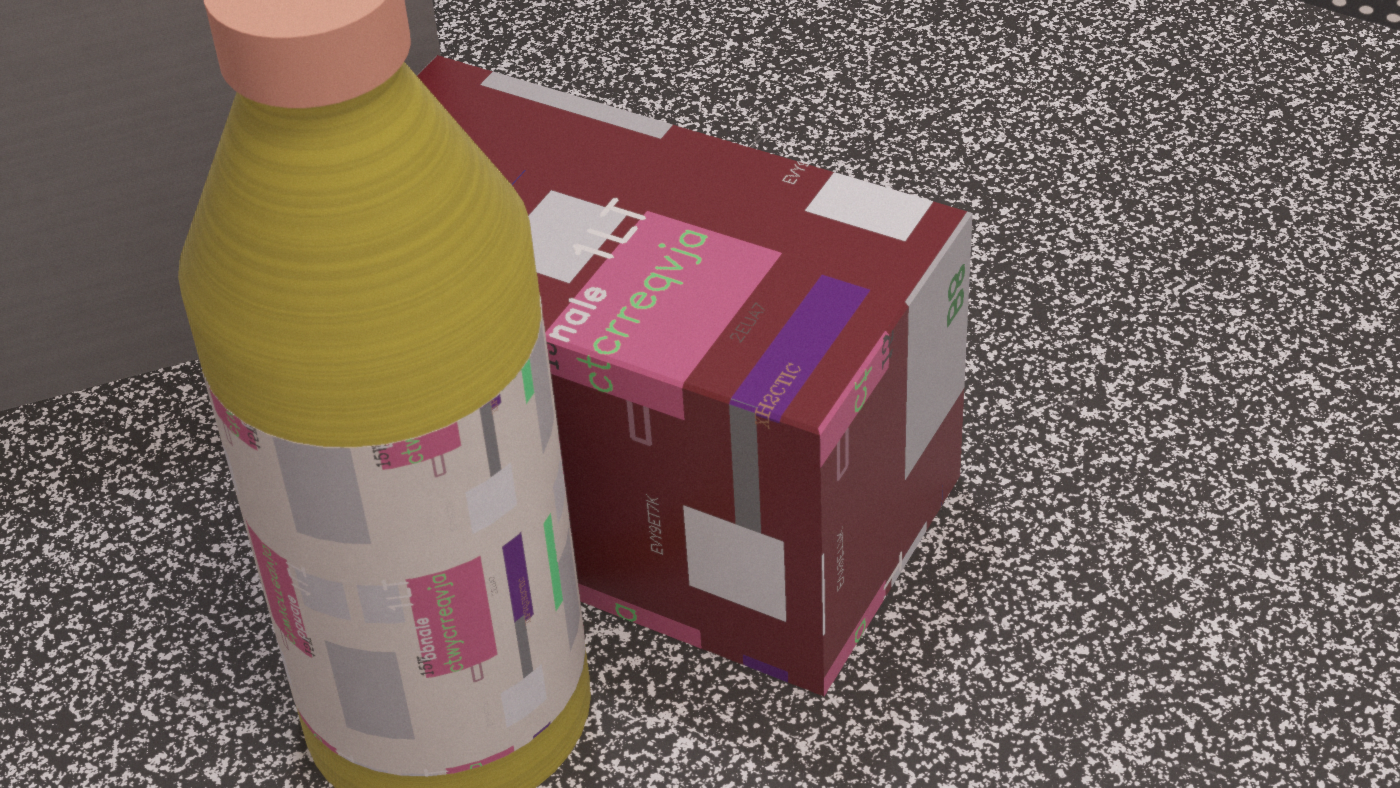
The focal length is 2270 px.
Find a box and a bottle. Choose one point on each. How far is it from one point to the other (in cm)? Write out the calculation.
Box: pixel (732, 370), depth ≈ 42.5 cm
Bottle: pixel (385, 407), depth ≈ 37.0 cm
Offset in the image plane ≈ 5.8 cm
Depth offset = 42.5 - 37.0 = 5.5 cm
Distance = sqrt(offset in the image plane^2 + depth offset^2) = sqrt(5.8^2 + 5.5^2) = 8.0 cm
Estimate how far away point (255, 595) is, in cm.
49.5
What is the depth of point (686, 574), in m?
0.462
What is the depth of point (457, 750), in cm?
43.5
